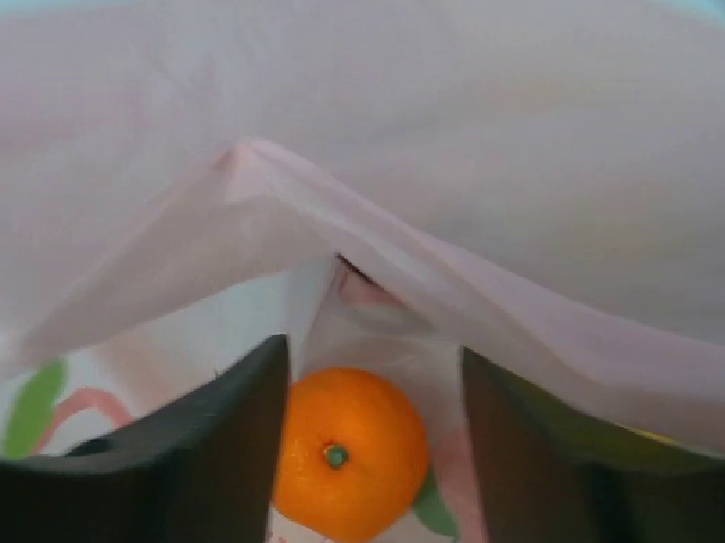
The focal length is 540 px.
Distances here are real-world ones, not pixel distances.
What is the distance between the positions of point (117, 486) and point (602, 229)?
27.0cm

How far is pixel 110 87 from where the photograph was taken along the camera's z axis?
1.214 ft

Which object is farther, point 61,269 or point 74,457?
point 61,269

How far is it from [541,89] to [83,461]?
0.307 meters

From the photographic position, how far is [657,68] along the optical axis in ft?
0.991

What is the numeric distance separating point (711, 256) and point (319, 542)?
0.777 ft

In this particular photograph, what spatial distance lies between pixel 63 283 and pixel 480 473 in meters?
0.292

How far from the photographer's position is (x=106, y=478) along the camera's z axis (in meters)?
0.054

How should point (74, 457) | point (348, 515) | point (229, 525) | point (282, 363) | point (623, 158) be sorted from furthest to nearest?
point (623, 158) > point (348, 515) > point (282, 363) > point (229, 525) > point (74, 457)

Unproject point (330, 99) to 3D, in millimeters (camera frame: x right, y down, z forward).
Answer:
(-19, -105, 334)

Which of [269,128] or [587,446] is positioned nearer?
[587,446]

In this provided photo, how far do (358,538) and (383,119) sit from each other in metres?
0.225

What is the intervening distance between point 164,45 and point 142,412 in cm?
24.4

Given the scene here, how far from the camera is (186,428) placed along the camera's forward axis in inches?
3.35

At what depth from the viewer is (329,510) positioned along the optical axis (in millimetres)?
216

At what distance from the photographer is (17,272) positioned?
0.336 meters

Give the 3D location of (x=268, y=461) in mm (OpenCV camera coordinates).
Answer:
(-22, 44, 124)

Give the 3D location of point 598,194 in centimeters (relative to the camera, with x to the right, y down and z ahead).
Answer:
(12.5, -4.1, 28.3)

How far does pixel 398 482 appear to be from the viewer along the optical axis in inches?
8.60

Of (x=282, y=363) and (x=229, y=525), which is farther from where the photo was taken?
(x=282, y=363)

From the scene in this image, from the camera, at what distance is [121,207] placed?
1.106 ft

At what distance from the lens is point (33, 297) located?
0.329m

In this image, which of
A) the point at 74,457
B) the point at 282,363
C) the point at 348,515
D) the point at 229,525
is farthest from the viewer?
the point at 348,515
